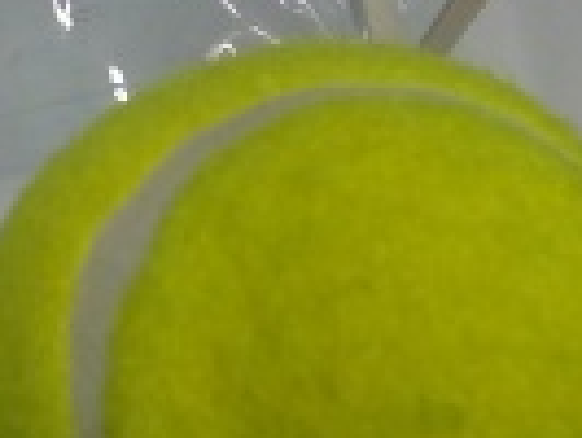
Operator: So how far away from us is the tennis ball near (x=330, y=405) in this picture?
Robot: around 6.2 centimeters
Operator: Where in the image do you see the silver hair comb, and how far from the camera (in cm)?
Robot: I can't find the silver hair comb in this picture.
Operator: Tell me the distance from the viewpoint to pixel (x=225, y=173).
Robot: around 7.1 centimeters
